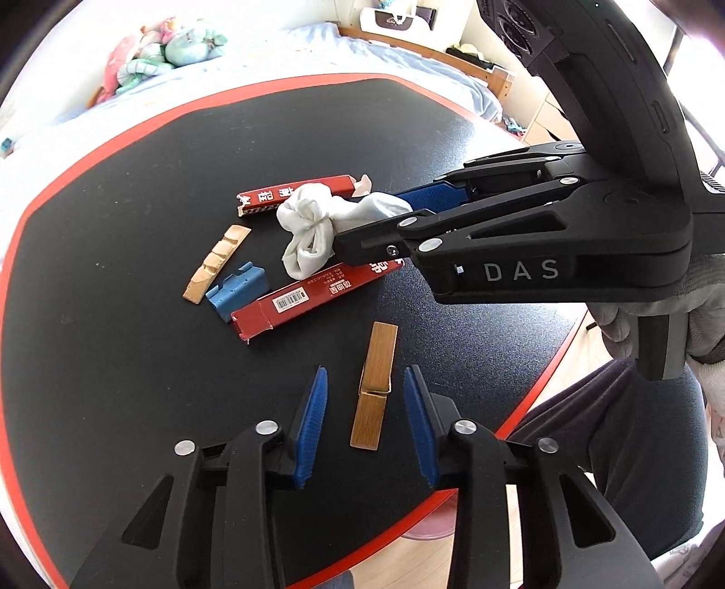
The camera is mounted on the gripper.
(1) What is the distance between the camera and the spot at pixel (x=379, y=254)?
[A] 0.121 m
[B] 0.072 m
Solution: A
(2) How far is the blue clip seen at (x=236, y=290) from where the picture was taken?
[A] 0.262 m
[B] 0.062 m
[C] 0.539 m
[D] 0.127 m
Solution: D
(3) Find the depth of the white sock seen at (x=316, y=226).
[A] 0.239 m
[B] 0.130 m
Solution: B
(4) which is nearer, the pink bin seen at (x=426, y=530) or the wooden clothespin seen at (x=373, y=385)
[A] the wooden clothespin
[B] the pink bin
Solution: A
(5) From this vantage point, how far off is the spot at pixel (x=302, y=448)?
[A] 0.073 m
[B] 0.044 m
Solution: A
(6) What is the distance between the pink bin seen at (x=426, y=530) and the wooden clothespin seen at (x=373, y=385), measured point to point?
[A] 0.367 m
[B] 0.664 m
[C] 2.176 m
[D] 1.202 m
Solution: A
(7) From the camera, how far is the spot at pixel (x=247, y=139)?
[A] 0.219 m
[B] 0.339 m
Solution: A
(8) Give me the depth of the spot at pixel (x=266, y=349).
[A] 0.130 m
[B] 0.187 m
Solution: A
